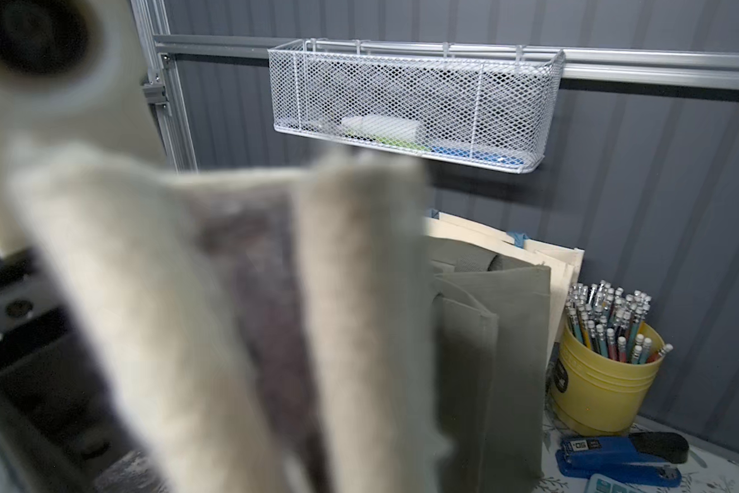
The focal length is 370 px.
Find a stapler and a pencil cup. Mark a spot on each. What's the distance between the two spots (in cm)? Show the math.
Stapler: at (636, 459), depth ≈ 47.7 cm
Pencil cup: at (598, 389), depth ≈ 47.5 cm
Gap across the image ≈ 9.7 cm
Depth gap = 47.7 − 47.5 = 0.2 cm
Total distance = √(gap across the image² + depth gap²) = √(9.7² + 0.2²) = 9.7 cm
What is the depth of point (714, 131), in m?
0.420
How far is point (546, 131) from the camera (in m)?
0.471
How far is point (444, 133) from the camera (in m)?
0.478
